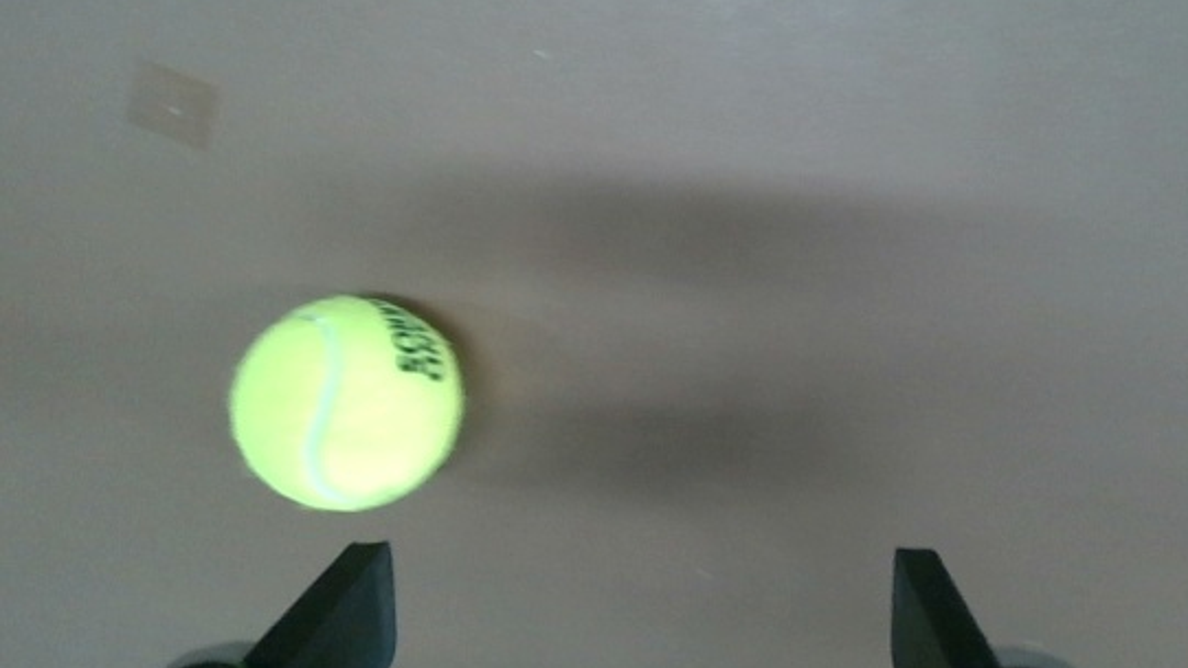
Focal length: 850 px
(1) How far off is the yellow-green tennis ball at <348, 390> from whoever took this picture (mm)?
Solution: ~255 millimeters
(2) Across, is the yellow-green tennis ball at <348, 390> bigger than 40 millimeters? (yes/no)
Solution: yes
